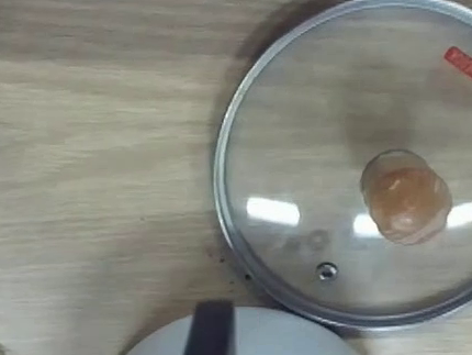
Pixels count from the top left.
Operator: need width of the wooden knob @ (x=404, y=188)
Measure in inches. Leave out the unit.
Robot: 1.3
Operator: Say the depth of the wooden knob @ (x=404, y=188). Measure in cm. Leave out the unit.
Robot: 33.4
